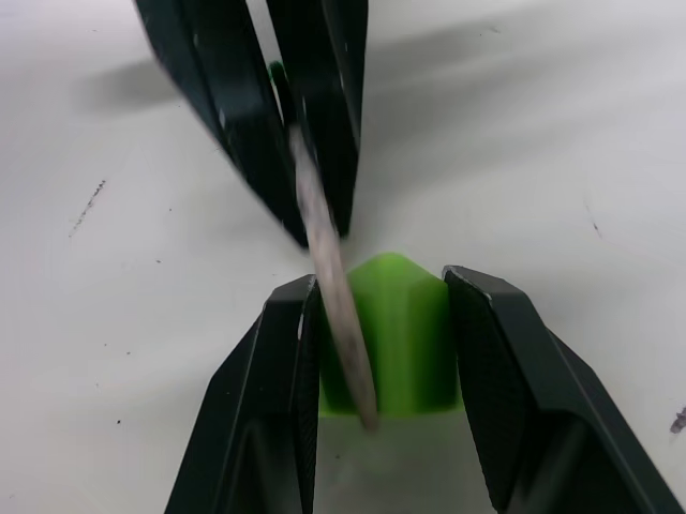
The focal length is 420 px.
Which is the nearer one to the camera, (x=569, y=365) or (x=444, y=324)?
(x=569, y=365)

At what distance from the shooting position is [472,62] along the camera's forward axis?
0.12 m

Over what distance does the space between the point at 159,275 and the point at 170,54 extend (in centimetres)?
5.7

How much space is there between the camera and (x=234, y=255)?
0.348 feet

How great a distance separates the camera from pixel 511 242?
0.10m

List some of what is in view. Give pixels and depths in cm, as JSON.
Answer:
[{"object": "light green block", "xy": [399, 332], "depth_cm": 7.8}]

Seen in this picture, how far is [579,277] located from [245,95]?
8.7 centimetres

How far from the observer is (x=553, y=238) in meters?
0.10

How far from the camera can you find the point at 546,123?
0.381ft

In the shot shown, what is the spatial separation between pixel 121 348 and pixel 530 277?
10.2cm

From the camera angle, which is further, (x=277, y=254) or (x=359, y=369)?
(x=277, y=254)

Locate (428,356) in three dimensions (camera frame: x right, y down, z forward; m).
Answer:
(0.016, 0.020, 0.080)

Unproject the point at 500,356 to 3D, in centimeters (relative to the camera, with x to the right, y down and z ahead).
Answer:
(2.4, 1.6, 6.5)

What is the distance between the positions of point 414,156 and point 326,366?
0.203 ft

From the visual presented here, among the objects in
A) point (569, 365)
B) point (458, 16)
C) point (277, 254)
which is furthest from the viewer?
point (458, 16)

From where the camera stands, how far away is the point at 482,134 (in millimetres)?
116

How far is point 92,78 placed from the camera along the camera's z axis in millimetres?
130

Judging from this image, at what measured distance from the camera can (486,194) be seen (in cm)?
11.0
